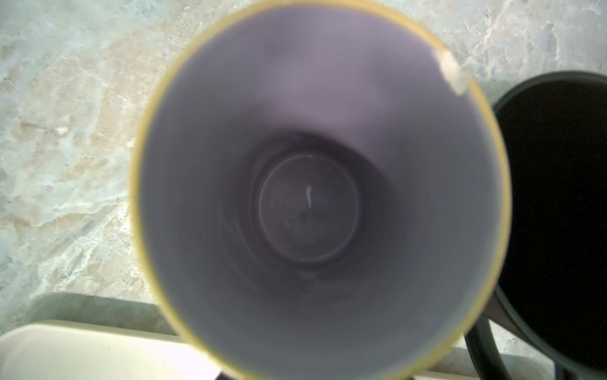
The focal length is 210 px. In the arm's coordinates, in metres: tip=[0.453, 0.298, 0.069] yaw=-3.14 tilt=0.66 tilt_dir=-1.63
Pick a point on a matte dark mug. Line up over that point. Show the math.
Matte dark mug: pixel (321, 178)
Going straight down, the gripper lands at: (306, 281)
Gap right in the picture ~ 0.009 m
Gap up in the picture ~ 0.066 m
Picture right, in the arm's axes = (cos(yaw), sin(yaw)) = (cos(-3.14), sin(-3.14)) = (-1.000, -0.002)
Picture up, in the arm's axes = (-sin(yaw), cos(yaw)) = (0.002, -1.000)
Move = gap right * picture right + gap up * picture up = 0.009 * (-1.000, -0.002) + 0.066 * (0.002, -1.000) = (-0.009, -0.066) m
Goal = tip + move = (0.453, 0.298) + (-0.009, -0.066) = (0.444, 0.232) m
Distance to move = sqrt((-0.009)**2 + (-0.066)**2) = 0.067 m
Lined up already (within 0.02 m)? 0.067 >= 0.02, so no
